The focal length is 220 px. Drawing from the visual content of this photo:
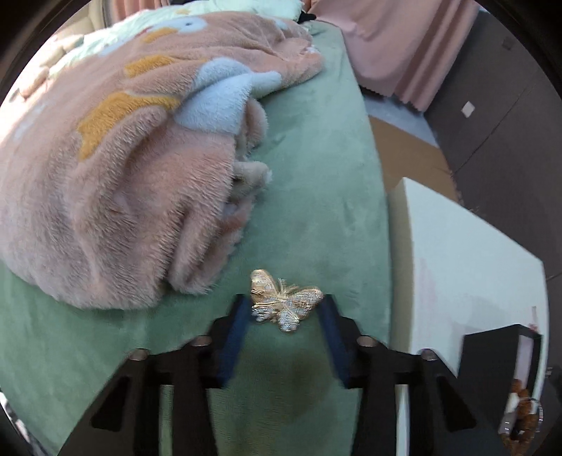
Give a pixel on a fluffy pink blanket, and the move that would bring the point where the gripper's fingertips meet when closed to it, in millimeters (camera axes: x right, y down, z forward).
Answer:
[123,158], offset (-71, -73, -60)

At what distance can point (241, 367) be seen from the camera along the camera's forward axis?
0.100 metres

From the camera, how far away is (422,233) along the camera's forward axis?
0.152 meters

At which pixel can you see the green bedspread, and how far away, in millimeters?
(316,175), 160 millimeters

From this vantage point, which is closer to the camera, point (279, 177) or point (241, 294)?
point (241, 294)

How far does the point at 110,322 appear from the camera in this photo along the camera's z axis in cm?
9.4

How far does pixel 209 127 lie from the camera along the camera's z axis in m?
0.111

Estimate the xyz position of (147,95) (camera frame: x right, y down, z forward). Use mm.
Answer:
(-71, -79, 77)

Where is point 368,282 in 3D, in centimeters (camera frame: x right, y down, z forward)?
(5.6, 2.6, 13.3)

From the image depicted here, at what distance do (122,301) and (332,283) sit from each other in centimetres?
12.0

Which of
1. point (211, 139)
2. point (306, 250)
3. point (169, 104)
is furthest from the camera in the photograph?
point (306, 250)

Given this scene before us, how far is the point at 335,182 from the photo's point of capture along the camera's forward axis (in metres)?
0.160

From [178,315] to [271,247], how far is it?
0.223 ft

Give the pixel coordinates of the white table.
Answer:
(474, 263)

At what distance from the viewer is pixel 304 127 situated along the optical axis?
0.184 m

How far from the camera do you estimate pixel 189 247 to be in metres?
0.094

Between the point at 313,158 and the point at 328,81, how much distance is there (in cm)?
20.0

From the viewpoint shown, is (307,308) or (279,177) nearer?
(307,308)

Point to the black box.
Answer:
(498, 365)

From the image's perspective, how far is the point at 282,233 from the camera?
0.135 m

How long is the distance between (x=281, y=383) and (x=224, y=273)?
7.0 centimetres
